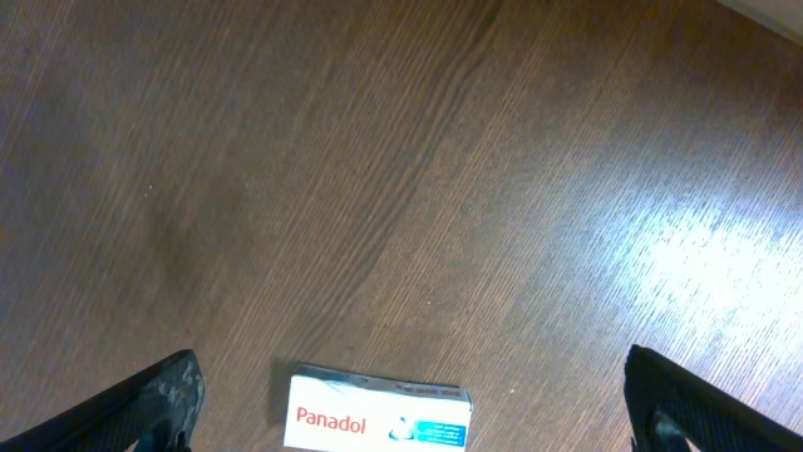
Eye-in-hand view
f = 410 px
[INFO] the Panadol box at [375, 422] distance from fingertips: 19.6 centimeters
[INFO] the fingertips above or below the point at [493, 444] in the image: above
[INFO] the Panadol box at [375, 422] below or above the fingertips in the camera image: below
